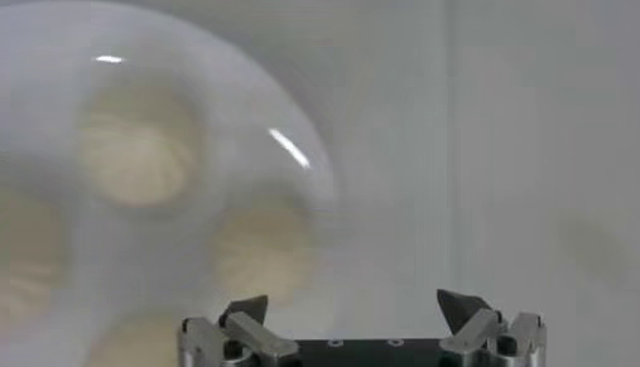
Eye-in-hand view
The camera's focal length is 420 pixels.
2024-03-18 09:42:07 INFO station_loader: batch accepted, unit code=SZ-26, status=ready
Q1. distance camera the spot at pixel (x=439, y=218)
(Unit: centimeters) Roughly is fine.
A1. Roughly 45 centimeters.

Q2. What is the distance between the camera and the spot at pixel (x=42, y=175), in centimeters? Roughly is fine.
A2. Looks like 26 centimeters.

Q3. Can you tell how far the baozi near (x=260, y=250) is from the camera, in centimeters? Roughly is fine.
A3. That's 33 centimeters.

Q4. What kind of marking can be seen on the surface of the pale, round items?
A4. Faint pleats or ridges

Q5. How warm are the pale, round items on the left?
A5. The photo can't show their temperature, so I can't tell.

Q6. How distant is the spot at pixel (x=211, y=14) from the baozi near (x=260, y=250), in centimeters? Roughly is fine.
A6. Roughly 19 centimeters in a straight line.

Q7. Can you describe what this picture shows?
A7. A blurry view from above a two-fingered gripper shows several pale, round, bun-like items under a shiny, rounded clear surface on the left, with a plain greyish-white surface to the right.

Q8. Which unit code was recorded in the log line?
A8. SZ-26

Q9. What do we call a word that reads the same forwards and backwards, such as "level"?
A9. It is called a palindrome.

